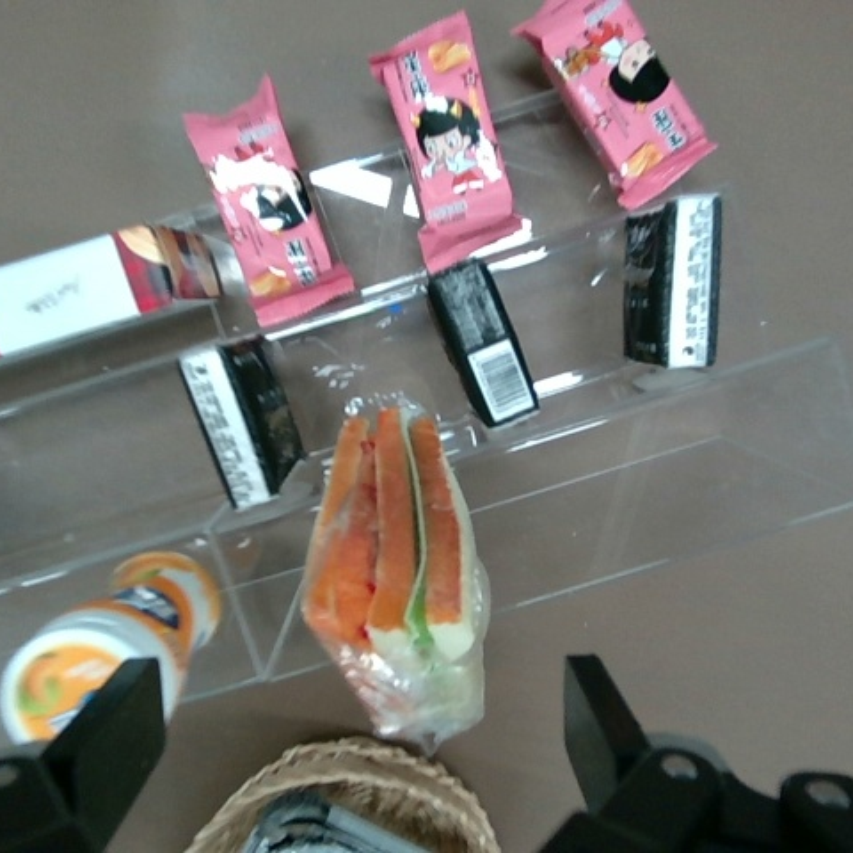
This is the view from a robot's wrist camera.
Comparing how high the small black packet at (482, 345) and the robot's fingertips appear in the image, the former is higher.
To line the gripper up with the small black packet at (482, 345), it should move 2 inches to the right and 3 inches up.
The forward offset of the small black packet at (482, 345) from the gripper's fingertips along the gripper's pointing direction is 6 inches.
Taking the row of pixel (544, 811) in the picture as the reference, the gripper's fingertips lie above it.
